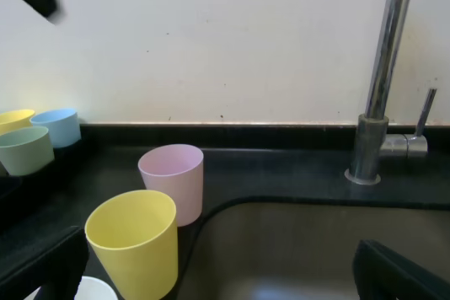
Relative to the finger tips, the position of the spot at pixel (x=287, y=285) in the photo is lower.
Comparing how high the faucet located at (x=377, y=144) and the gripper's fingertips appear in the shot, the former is higher.
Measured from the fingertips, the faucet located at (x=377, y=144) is 0.341m away.
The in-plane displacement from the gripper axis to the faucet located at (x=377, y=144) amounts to 0.204m right and 0.089m down.
